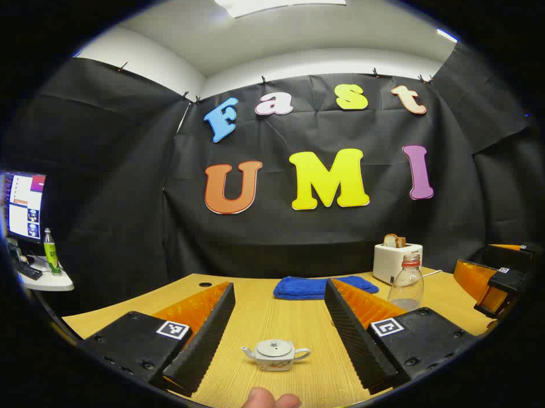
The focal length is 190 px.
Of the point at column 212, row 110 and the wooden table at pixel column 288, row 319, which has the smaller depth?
the wooden table at pixel column 288, row 319
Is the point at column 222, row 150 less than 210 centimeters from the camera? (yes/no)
yes
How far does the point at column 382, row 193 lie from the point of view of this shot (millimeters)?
650 millimeters
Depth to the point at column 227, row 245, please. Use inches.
29.3 inches
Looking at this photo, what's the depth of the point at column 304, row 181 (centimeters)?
74.0 centimeters
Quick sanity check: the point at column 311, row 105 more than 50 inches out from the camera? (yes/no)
no
